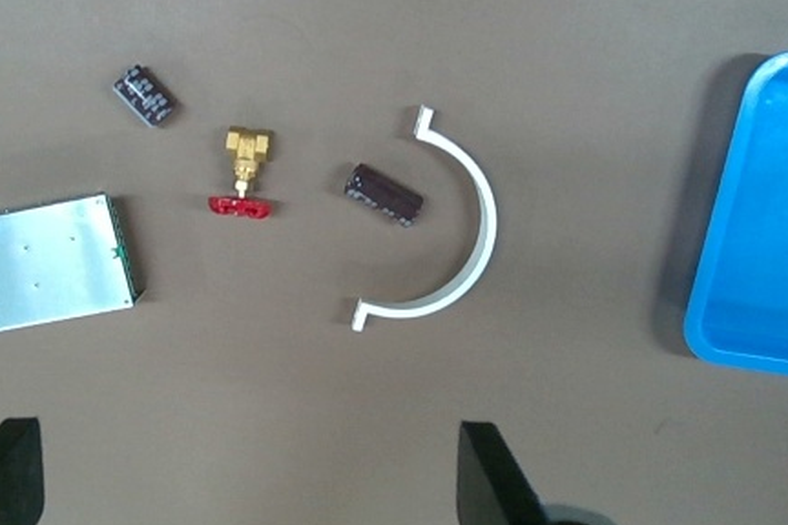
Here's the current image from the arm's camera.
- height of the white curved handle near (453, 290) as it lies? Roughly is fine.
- 3 centimetres.
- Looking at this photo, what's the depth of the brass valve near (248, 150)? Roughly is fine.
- 58 centimetres.
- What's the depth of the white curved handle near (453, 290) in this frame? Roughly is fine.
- 60 centimetres.
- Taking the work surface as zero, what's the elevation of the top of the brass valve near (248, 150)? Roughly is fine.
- 3 centimetres.
